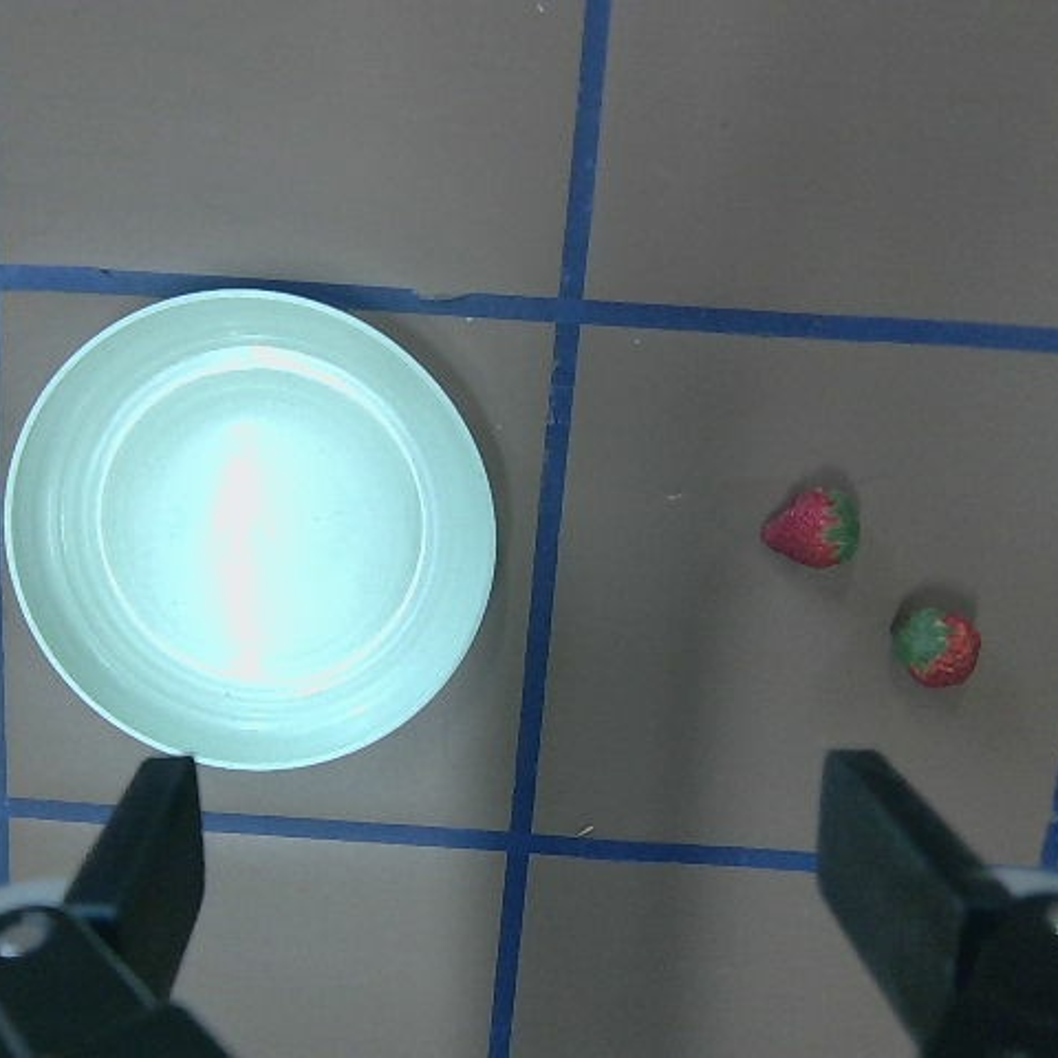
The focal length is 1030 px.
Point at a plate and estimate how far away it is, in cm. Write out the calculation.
Location: (252, 512)
Endpoints: (5, 530), (494, 530)
Size in the image = 494 − 5 = 489 px
Physical size ≈ 19.8 cm
Distance = focal length × physical size / size in the image = 1030 × 19.8 / 489 = 41.7 cm
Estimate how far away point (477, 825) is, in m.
0.467
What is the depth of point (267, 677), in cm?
44.5
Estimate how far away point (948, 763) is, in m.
0.455
